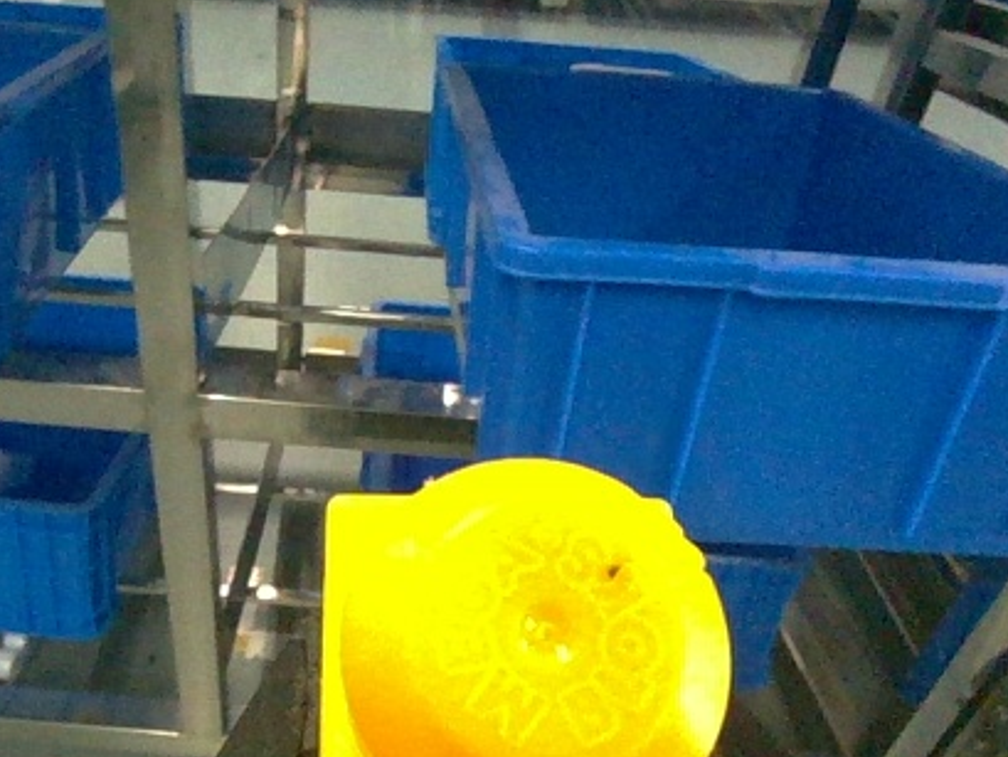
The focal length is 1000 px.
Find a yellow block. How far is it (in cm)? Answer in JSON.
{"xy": [526, 654], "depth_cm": 6.8}
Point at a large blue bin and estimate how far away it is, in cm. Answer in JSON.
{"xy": [767, 304], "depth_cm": 48.5}
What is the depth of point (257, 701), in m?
0.079
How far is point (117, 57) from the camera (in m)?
0.554
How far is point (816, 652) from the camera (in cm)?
114.6
